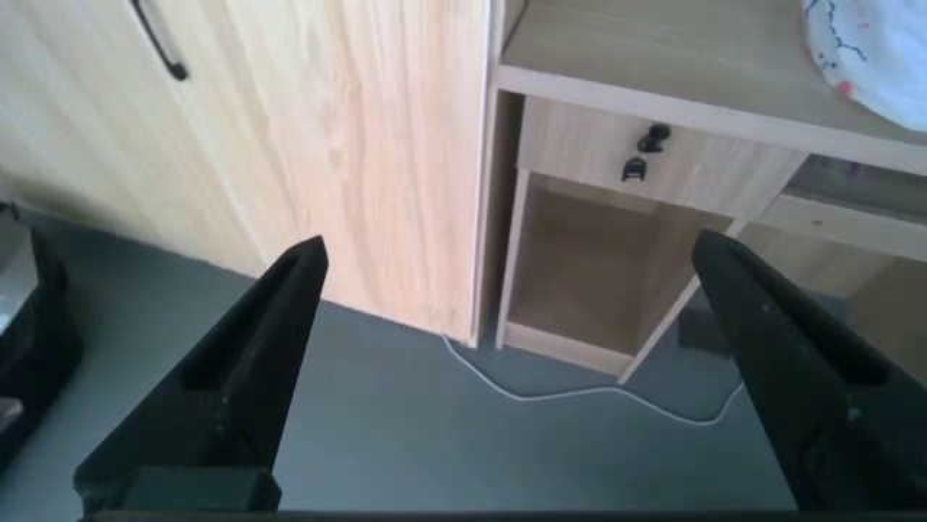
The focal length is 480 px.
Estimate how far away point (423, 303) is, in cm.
86.3
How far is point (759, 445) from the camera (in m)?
0.94
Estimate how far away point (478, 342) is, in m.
0.98
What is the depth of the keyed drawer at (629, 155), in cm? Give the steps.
Real span ≈ 27.5 cm
Edge pixels: (522, 133), (780, 187)
Span in pixels = √((780 − 522)² + (187 − 133)²) = 264 px
Distance from the camera = focal length × real span ÷ span in pixels = 480 × 27.5 ÷ 264 = 50.0 cm
